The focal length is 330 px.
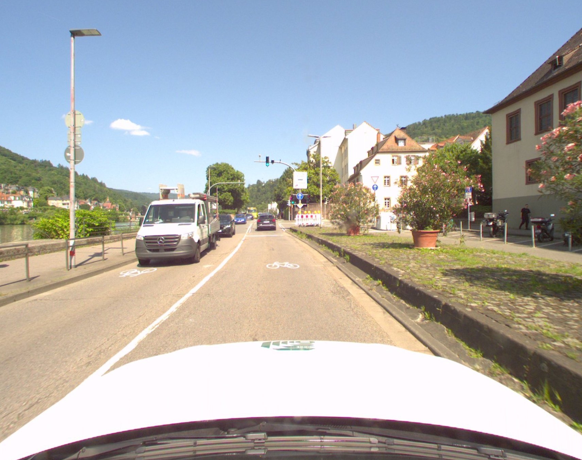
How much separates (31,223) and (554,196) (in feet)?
71.5

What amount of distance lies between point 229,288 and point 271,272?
1846mm

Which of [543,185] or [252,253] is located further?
[252,253]

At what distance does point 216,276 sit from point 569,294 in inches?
264

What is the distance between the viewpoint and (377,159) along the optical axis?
48274 millimetres

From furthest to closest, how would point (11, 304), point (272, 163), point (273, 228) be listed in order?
point (273, 228) > point (272, 163) > point (11, 304)

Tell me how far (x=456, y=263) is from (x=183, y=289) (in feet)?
19.0

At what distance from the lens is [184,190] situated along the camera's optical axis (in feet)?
47.2

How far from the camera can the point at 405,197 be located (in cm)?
971

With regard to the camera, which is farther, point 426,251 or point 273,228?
point 273,228

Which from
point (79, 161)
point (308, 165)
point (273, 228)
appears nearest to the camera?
point (79, 161)

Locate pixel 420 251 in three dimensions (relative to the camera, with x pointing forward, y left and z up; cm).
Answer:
(901, -348, -57)

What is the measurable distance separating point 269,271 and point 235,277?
1.04m

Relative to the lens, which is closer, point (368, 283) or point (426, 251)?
point (368, 283)

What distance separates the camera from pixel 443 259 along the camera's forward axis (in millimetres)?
7448

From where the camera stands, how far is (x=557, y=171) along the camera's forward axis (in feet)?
14.1

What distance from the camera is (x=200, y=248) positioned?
11.7 m

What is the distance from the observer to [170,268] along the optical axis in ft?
32.8

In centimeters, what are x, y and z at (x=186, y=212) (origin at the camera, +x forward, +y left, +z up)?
(1293, 414, 72)

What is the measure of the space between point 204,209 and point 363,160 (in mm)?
41281

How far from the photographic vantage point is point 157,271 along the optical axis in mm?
9451

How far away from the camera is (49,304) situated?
20.1 ft

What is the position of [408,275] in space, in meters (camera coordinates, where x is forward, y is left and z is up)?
(5.81, -2.03, -0.77)
